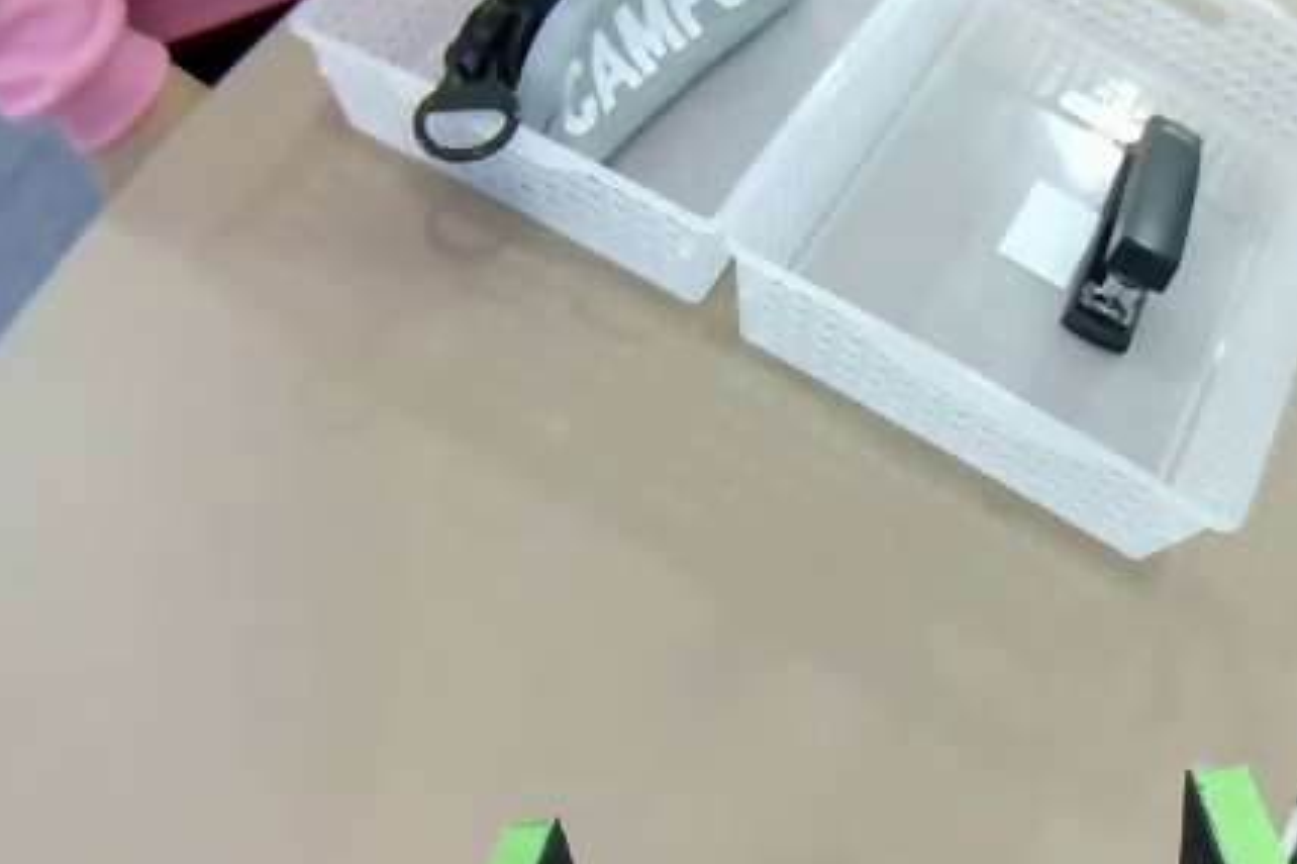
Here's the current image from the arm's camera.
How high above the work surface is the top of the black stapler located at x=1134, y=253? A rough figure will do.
Its top is 47 millimeters up.
